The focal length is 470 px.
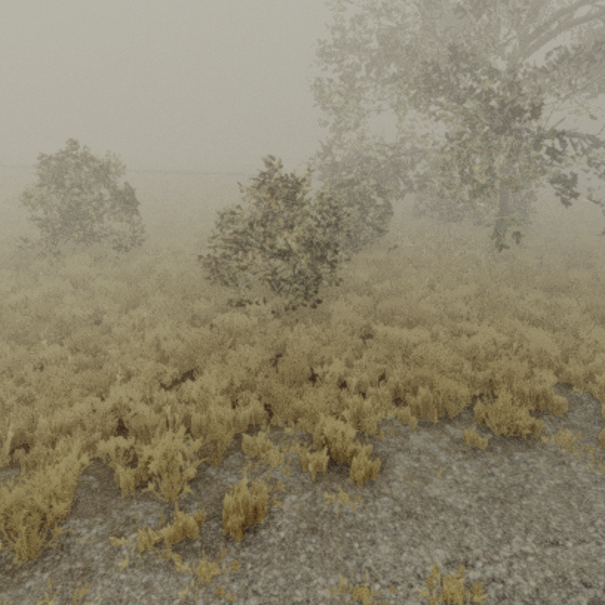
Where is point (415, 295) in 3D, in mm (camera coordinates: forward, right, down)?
(11257, 2717, -193)

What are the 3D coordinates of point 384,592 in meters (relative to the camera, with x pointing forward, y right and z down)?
(4.11, 0.69, 2.40)

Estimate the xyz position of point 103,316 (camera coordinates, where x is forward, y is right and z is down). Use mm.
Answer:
(9755, -4026, 250)

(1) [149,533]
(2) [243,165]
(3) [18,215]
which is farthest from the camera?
(2) [243,165]

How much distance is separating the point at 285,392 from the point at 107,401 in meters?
2.26

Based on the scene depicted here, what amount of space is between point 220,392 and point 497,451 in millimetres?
3700

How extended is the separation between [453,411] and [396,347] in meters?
2.02

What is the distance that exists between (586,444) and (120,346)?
24.0 ft

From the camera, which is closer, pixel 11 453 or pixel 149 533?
pixel 149 533

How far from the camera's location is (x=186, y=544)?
450 cm

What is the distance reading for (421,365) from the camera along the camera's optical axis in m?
7.83

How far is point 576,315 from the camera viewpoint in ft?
32.8

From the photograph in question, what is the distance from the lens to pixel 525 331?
29.3 ft

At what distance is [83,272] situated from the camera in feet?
37.3

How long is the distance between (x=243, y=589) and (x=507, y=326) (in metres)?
6.90

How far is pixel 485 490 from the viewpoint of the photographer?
17.4 ft

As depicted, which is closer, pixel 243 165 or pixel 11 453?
pixel 11 453

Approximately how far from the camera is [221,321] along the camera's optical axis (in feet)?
30.0

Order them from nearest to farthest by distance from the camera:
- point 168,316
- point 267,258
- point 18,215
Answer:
point 168,316 → point 267,258 → point 18,215

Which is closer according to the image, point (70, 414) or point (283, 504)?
point (283, 504)

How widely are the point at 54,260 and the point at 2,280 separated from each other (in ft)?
5.98

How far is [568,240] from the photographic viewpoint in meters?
19.3

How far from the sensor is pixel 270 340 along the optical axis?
28.1 feet
